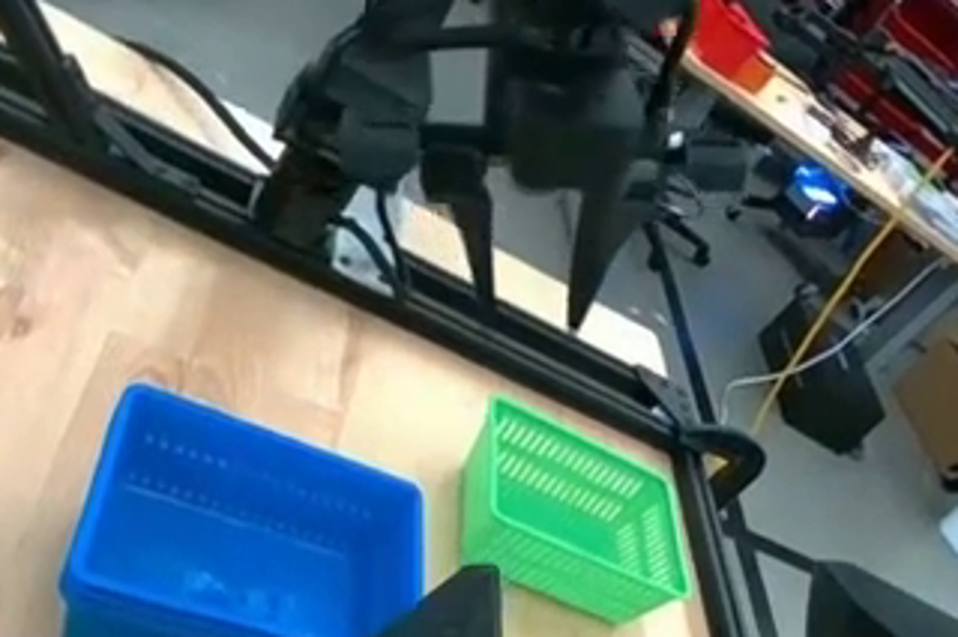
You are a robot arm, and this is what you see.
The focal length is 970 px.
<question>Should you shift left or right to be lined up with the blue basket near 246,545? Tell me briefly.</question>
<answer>Relative to the gripper, the blue basket near 246,545 is on the left.</answer>
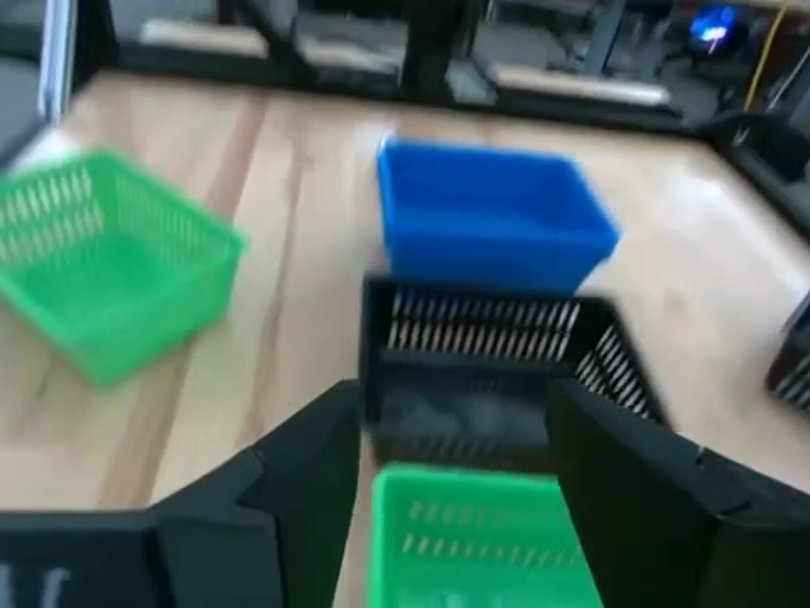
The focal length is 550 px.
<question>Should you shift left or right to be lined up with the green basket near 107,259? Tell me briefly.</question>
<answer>Relative to the gripper, the green basket near 107,259 is on the left.</answer>
